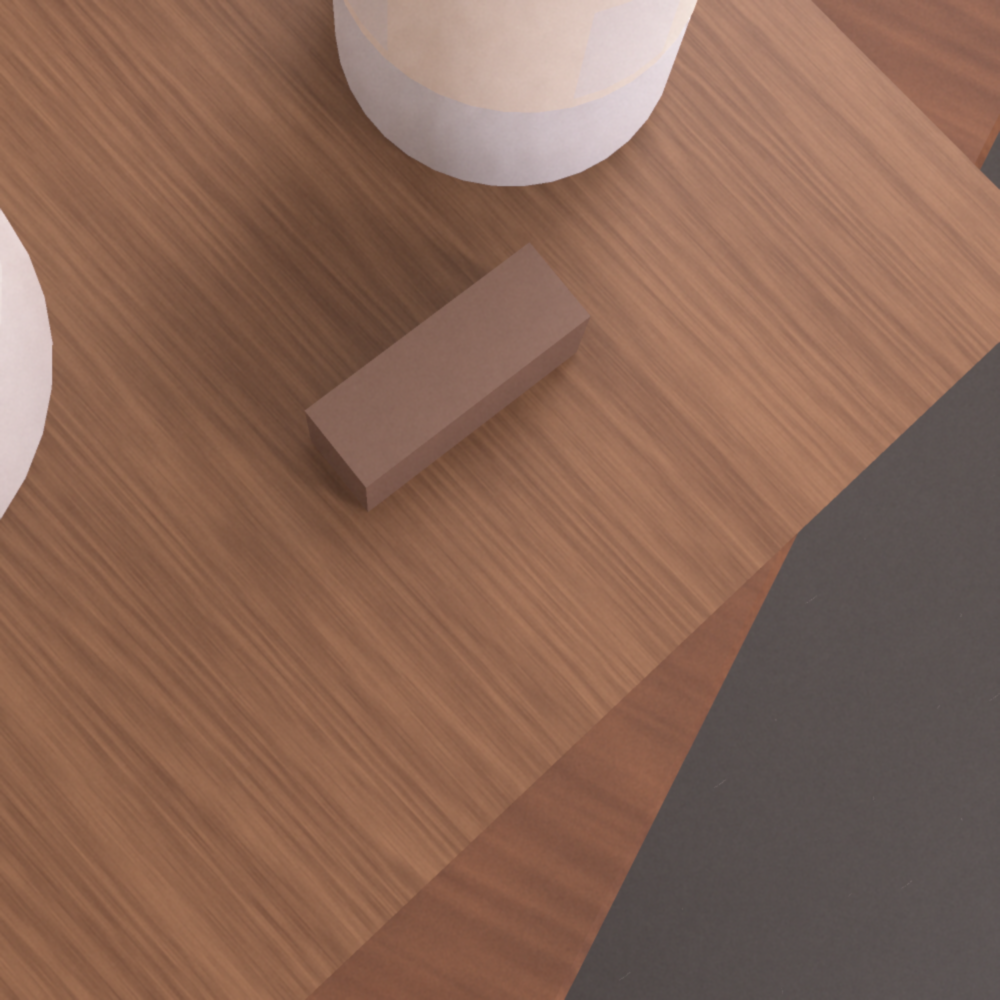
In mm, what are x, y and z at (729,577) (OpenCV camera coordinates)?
(48, 16, 365)

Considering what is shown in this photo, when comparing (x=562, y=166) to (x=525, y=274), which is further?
(x=562, y=166)

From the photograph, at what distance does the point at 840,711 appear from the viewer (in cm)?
130.1

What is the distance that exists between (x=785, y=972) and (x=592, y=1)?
1077 millimetres

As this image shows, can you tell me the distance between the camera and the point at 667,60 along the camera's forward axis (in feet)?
1.155

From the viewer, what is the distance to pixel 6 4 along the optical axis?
0.378 meters

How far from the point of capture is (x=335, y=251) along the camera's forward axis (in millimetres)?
373

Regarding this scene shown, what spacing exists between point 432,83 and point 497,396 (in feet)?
0.207

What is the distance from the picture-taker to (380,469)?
33.7cm

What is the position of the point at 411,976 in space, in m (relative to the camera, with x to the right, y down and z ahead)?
(-0.018, 0.095, 0.346)

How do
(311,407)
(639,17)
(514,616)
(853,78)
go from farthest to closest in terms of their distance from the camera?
(853,78)
(514,616)
(311,407)
(639,17)

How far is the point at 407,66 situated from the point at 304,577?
10.5 centimetres

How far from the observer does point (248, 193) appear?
1.227 feet

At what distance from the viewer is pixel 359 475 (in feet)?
1.104

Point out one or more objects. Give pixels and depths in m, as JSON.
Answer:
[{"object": "block", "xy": [447, 376], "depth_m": 0.341}]

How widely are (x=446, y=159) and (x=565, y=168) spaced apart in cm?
2.6

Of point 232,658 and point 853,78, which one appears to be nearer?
point 232,658

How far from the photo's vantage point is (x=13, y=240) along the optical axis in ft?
1.132
